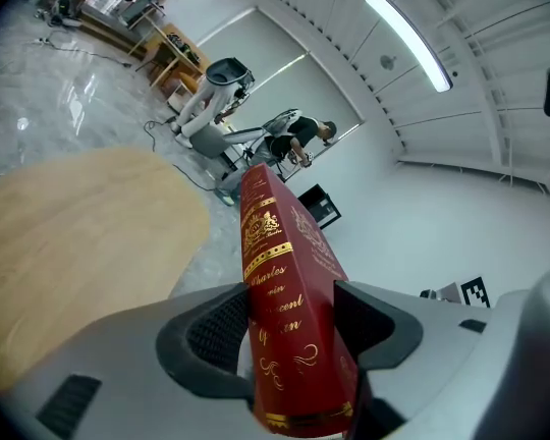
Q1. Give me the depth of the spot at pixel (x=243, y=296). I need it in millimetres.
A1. 87

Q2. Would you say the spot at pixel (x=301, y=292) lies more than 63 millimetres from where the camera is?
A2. yes

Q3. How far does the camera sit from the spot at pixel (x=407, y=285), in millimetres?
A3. 906

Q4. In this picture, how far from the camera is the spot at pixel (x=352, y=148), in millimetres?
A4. 2263

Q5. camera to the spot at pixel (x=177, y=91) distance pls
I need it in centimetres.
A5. 171.7

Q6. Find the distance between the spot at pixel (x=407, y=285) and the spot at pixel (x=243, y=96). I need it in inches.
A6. 96.3

